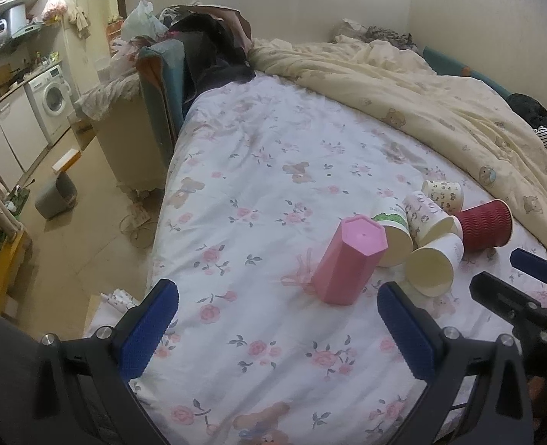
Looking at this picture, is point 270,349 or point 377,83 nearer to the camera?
point 270,349

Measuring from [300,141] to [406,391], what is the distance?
0.467 metres

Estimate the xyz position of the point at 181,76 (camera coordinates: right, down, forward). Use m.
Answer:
(-0.232, -0.361, 0.470)

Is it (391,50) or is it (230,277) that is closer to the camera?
(230,277)

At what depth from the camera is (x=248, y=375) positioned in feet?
0.624

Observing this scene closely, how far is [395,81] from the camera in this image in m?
0.666

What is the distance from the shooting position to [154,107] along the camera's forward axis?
0.454 m

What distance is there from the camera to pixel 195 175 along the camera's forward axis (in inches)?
14.49

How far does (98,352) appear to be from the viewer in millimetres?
52

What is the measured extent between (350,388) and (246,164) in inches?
14.51

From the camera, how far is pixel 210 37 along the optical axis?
2.652ft

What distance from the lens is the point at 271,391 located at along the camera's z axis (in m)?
0.180

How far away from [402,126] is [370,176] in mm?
236

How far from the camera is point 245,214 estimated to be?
0.340 meters

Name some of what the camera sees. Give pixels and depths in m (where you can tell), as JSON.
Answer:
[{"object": "pink hexagonal cup", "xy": [346, 262], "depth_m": 0.211}, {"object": "grey bin", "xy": [56, 195]}]

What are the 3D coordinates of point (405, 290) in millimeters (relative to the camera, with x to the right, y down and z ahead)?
(175, 92, 267)

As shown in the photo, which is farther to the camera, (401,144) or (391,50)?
(391,50)

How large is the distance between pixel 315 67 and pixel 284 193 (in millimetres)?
562
